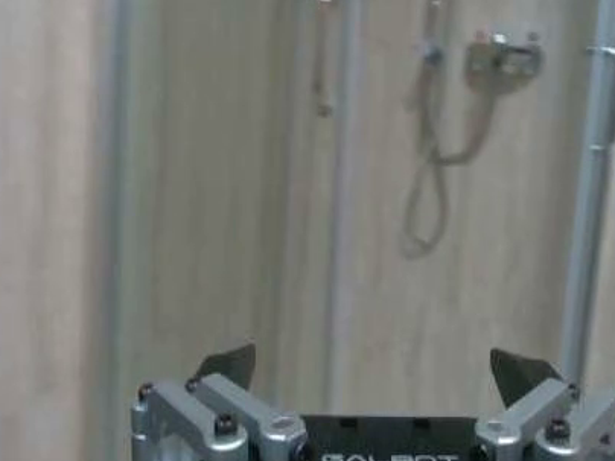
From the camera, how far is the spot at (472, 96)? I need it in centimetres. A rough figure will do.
Roughly 144 cm.
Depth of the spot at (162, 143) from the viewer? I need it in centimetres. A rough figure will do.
The camera is 104 cm from the spot at (162, 143).
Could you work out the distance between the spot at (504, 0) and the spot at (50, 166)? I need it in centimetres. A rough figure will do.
Close to 120 cm.
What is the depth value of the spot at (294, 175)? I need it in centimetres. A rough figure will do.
It's 157 cm away.
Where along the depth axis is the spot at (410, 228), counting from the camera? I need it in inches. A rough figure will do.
61 in.
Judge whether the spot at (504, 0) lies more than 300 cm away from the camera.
no
